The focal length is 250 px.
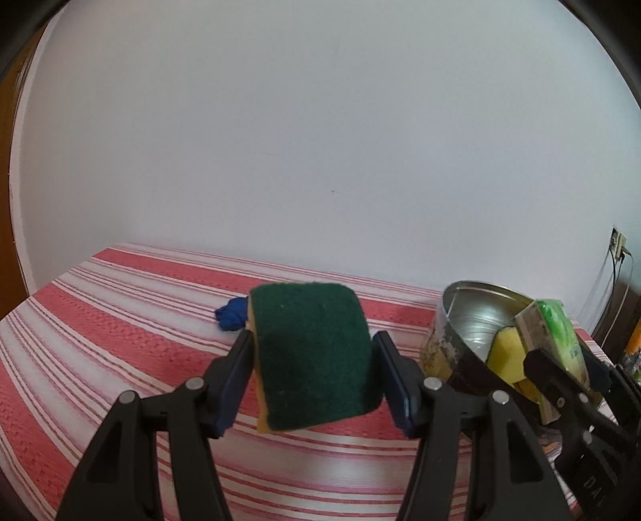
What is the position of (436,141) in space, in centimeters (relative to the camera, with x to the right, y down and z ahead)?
(18.9, -20.0, 31.8)

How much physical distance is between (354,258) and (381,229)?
67mm

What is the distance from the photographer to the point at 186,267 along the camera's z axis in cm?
34.5

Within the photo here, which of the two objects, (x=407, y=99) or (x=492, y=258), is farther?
(x=492, y=258)

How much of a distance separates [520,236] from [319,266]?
0.412m

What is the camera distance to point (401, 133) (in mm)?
320

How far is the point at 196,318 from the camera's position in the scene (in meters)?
0.244

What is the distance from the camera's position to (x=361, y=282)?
0.391 m

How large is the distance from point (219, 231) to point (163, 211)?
0.436 feet

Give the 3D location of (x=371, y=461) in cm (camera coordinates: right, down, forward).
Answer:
(3.8, 13.5, 13.1)

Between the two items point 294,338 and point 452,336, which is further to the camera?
point 452,336

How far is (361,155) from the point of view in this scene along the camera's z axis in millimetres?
343

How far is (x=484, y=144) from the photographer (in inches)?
12.03

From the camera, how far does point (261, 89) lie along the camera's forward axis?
1.001ft

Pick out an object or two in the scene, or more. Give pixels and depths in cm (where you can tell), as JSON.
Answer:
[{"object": "pack", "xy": [557, 336]}, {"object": "green-and-yellow scouring sponge", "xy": [313, 353], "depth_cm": 9.8}, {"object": "bowl", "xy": [476, 316], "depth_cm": 28.1}, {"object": "red-striped tablecloth", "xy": [119, 320], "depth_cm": 20.6}]

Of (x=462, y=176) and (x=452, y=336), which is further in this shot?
(x=462, y=176)

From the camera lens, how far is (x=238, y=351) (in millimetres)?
91

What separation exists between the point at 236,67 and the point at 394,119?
0.268 m
